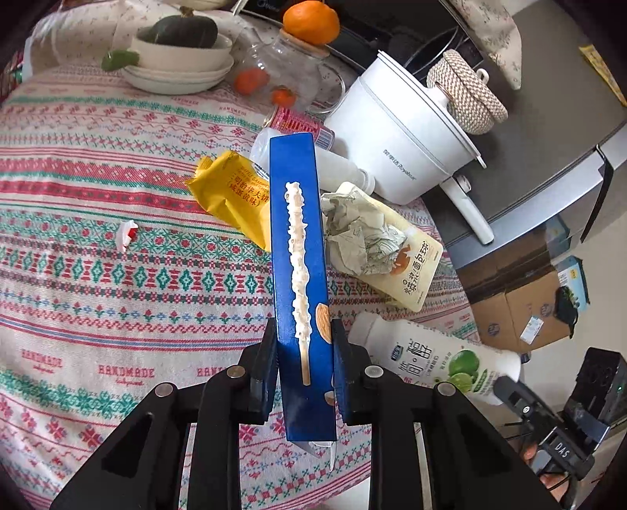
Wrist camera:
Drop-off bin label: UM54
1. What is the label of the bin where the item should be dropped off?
UM54
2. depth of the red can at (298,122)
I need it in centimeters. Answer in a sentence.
It's roughly 25.9 cm from the lens.
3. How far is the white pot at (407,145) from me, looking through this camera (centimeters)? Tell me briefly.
Roughly 27.4 cm from the viewpoint.
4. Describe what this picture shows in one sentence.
A black gripper holds a long blue box above a table with a patterned cloth, where a white pot, bowls, bottles, packets and crumpled paper are gathered.
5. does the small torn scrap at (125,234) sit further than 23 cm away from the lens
No.
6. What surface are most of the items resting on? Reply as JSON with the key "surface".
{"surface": "table covered with a patterned cloth"}
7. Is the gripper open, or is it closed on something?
Closed on an object
